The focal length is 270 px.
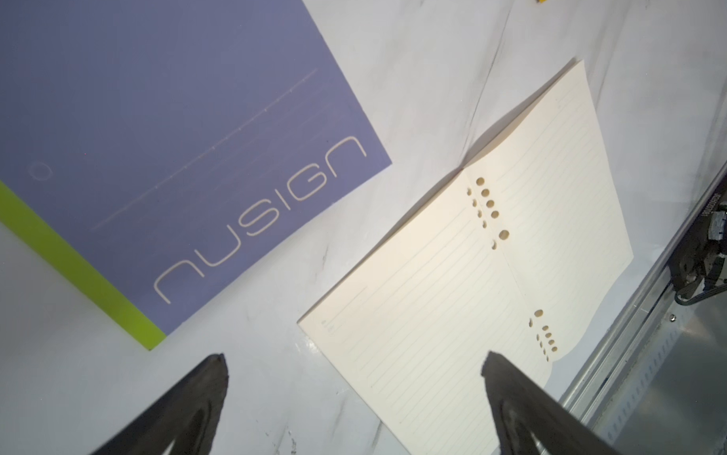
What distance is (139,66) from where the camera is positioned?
11.1 cm

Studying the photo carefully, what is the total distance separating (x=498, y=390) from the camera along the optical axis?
0.09 m

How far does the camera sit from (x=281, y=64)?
13.3cm

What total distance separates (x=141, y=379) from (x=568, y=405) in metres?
0.38

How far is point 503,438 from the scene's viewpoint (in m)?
0.09

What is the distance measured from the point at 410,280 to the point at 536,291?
13.1 centimetres

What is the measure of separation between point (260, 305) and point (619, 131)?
0.35m

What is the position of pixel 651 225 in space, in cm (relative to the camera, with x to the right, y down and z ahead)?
(33.0, -0.2, 31.2)

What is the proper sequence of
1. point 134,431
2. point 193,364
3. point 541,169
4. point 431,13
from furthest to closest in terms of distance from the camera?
point 541,169 → point 431,13 → point 193,364 → point 134,431

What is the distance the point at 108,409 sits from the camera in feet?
0.41

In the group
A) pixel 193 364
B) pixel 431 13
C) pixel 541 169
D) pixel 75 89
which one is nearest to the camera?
pixel 75 89

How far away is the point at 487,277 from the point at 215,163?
201 mm

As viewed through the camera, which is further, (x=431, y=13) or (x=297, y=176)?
(x=431, y=13)

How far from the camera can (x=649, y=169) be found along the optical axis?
0.29 metres

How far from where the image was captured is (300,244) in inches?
5.97

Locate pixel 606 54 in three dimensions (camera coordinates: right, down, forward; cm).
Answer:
(21.8, -14.6, 24.0)

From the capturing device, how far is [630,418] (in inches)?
13.77

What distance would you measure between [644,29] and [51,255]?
472 mm

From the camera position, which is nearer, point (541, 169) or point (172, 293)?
point (172, 293)

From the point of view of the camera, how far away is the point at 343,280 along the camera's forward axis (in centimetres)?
16.5

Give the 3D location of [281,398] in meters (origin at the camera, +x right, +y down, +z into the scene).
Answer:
(-0.049, 0.095, 0.159)

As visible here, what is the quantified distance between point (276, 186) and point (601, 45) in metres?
0.30

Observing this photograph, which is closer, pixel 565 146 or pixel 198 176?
pixel 198 176
